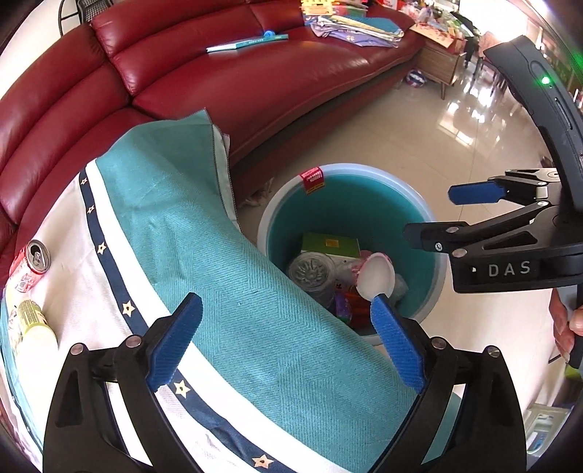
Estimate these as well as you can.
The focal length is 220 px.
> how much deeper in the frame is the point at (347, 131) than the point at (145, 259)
0.749 m
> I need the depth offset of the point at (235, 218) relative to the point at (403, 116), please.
-0.602 m
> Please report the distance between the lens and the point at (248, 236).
0.717 m
